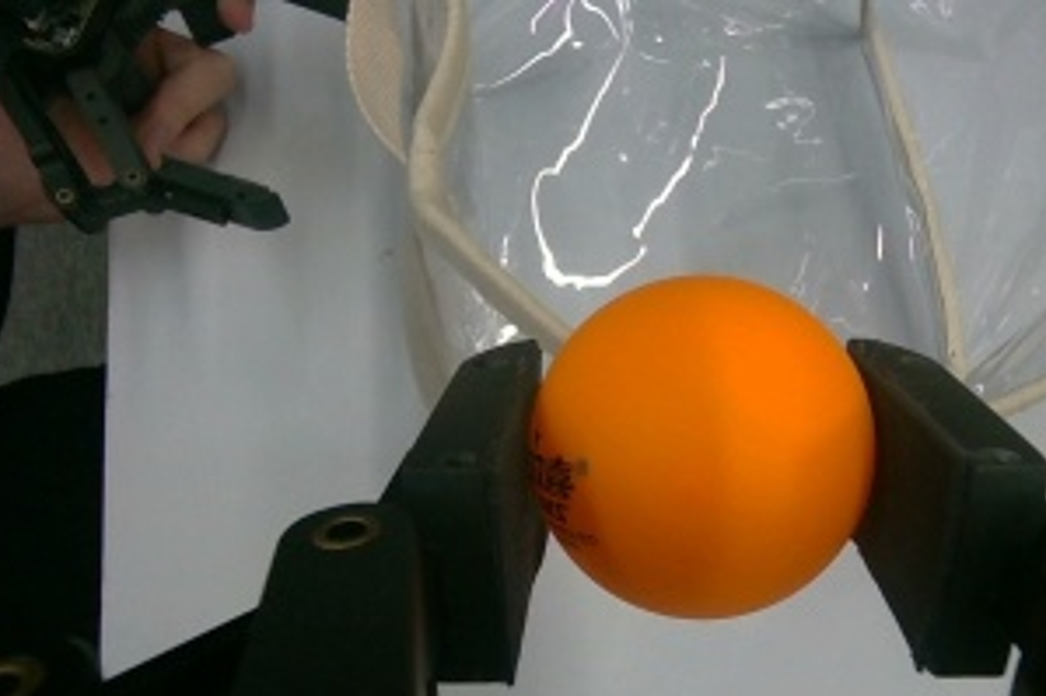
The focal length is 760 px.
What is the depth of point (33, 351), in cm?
109.8
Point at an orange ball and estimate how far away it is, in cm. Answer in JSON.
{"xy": [704, 445], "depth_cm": 8.5}
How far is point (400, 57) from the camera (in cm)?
20.3
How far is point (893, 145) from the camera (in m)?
0.380
